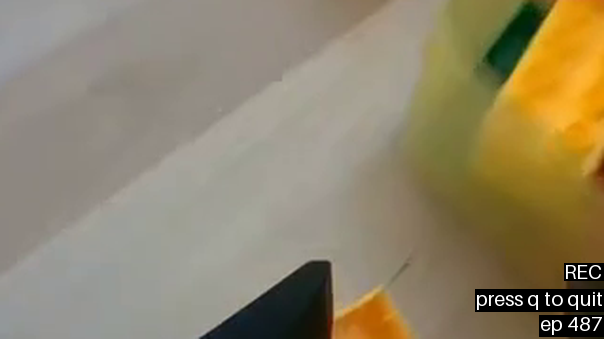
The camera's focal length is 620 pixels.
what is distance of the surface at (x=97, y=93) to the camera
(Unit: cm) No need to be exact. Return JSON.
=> {"answer_cm": 20}
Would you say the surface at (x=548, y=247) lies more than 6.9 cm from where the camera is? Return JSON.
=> {"answer": true}
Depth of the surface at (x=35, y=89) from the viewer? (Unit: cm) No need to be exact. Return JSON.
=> {"answer_cm": 20}
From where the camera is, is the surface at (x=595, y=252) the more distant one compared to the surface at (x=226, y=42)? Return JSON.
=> {"answer": false}
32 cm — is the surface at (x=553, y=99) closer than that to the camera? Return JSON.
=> {"answer": true}
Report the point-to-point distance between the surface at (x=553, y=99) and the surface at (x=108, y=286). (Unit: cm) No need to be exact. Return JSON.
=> {"answer_cm": 13}
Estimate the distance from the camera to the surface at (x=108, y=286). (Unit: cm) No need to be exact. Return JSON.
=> {"answer_cm": 18}
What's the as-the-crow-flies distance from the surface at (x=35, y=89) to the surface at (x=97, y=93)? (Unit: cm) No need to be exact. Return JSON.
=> {"answer_cm": 2}
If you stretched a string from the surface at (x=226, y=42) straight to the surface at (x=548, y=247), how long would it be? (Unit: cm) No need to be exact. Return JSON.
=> {"answer_cm": 12}
